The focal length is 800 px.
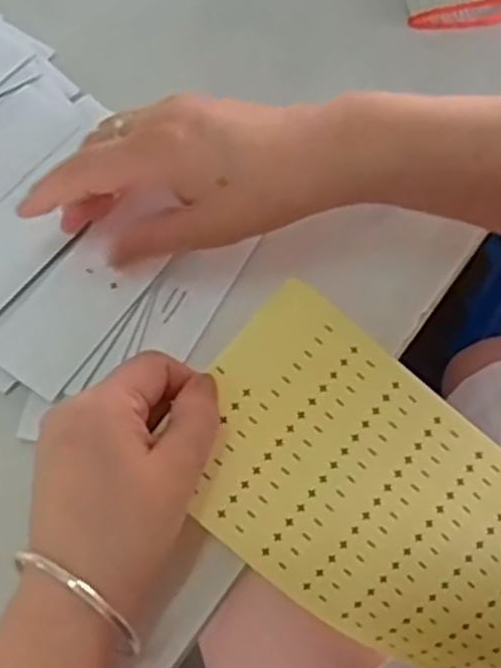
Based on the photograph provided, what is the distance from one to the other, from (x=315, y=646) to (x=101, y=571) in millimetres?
132

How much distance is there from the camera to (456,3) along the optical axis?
482 millimetres

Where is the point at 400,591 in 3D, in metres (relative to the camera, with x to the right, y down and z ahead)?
(0.067, 0.115, 0.351)

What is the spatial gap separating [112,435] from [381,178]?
0.520ft

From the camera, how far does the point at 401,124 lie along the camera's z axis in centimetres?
34.0

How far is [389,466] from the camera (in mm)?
355

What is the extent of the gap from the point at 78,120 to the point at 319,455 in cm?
23.7

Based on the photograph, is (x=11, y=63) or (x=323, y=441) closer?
(x=323, y=441)

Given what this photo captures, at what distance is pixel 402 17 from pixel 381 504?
0.993 feet

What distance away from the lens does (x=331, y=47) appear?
494 millimetres

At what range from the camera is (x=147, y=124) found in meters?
0.351

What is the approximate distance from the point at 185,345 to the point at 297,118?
122 mm

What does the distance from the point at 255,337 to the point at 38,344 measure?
0.109 meters

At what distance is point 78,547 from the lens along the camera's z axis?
290mm

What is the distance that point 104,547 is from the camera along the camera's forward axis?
290 mm

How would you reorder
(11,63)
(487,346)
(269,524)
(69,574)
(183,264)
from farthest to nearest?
(487,346)
(11,63)
(183,264)
(269,524)
(69,574)

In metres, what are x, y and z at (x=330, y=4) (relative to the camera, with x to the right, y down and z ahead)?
(0.050, -0.203, 0.505)

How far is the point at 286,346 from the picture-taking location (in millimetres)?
362

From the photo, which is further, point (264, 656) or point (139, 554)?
point (264, 656)

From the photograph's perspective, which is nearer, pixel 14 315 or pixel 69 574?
pixel 69 574

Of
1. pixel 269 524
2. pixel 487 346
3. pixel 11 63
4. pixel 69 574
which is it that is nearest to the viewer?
pixel 69 574

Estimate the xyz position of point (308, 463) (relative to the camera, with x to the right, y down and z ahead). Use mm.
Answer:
(26, 57, 349)

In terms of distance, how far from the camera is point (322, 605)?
345 millimetres
